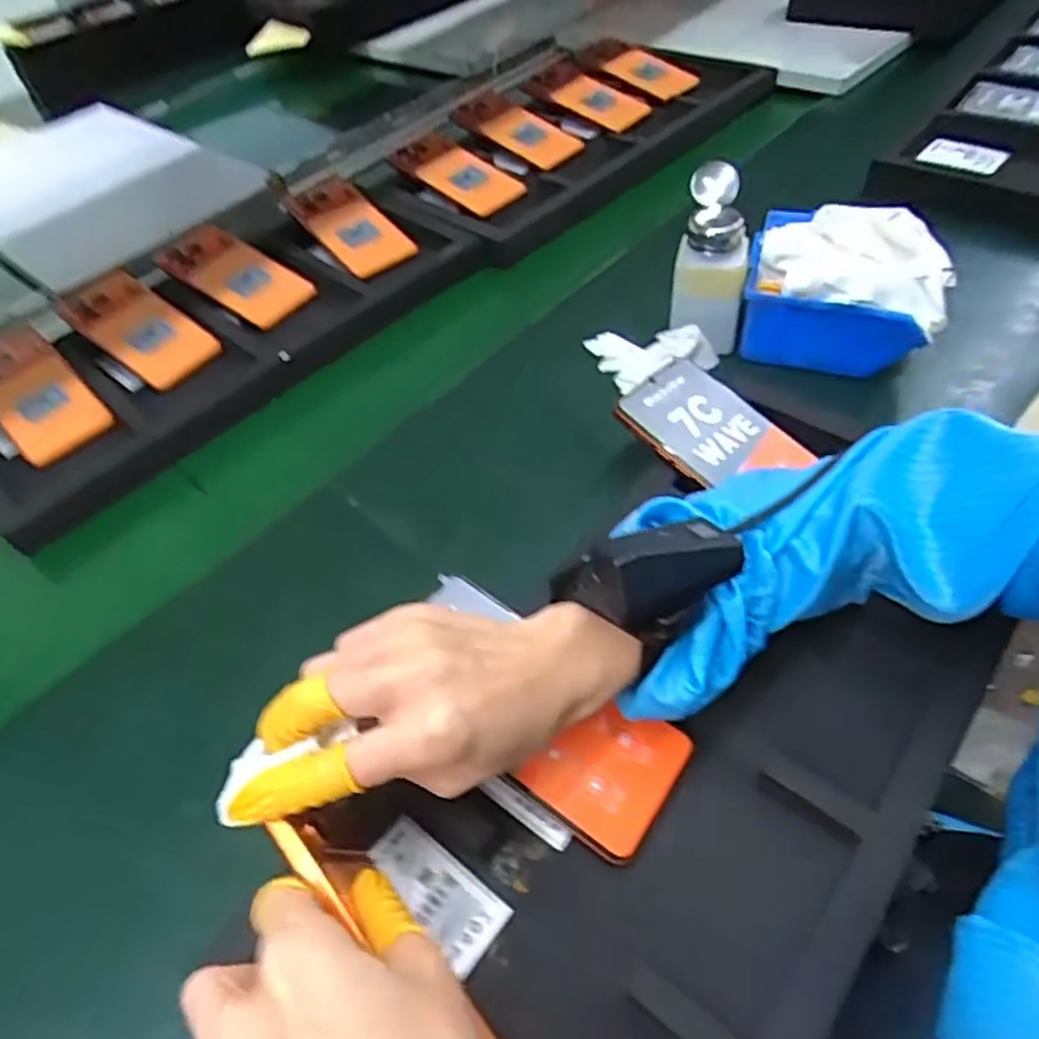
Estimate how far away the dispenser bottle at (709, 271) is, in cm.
56.5
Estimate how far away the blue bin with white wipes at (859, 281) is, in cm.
56.7
